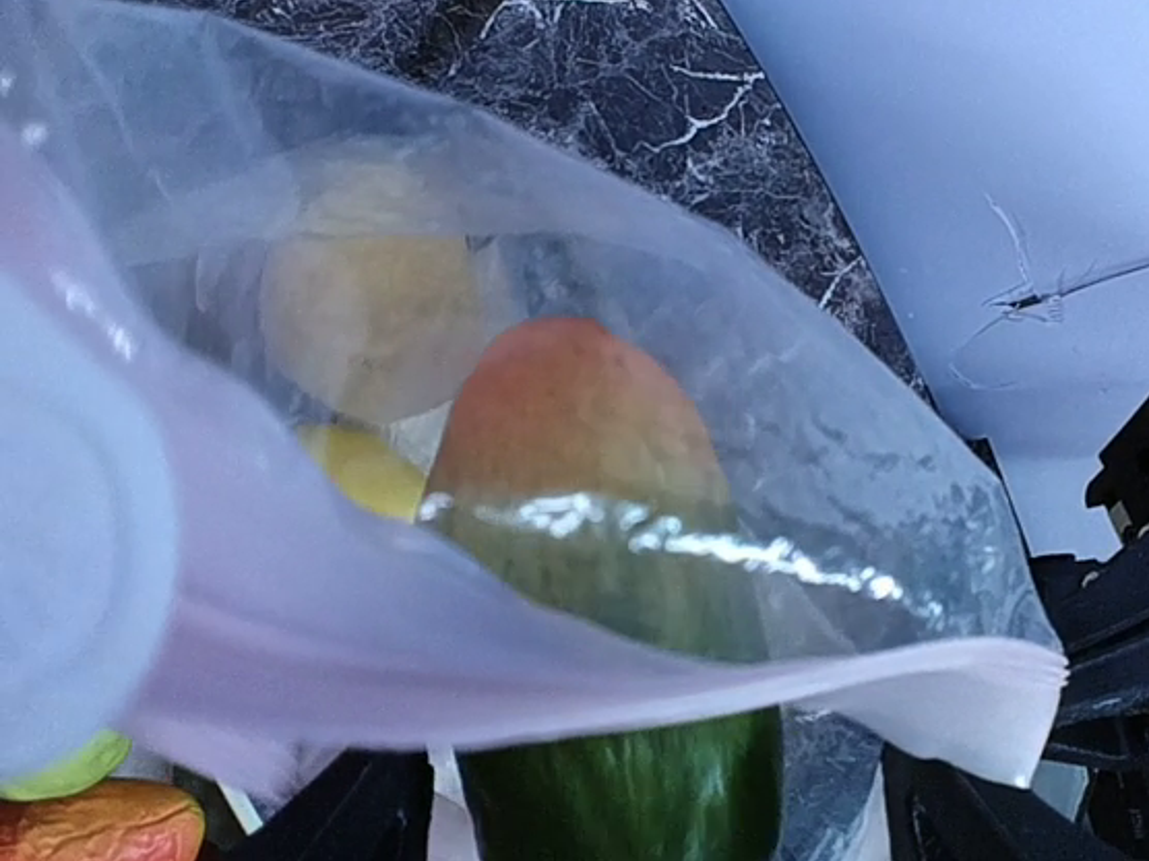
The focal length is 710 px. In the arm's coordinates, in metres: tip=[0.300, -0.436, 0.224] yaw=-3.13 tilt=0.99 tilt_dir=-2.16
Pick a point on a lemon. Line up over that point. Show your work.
Lemon: at (104, 764)
Where the gripper would land: (660, 745)
Error right in the image ~ -0.078 m
Error up in the image ~ -0.031 m
Image right, in the arm's axes = (cos(yaw), sin(yaw)) = (cos(-3.13), sin(-3.13)) = (-1.000, -0.012)
Image up, in the arm's axes = (-sin(yaw), cos(yaw)) = (0.012, -1.000)
Move = error right * image right + error up * image up = -0.078 * (-1.000, -0.012) + (-0.031) * (0.012, -1.000) = (0.078, 0.032) m
Target = tip + move = (0.300, -0.436) + (0.078, 0.032) = (0.378, -0.404) m
Length of the move = sqrt(0.078**2 + 0.032**2) = 0.084 m
Lined up already (within 0.02 m)? 0.084 >= 0.02, so no
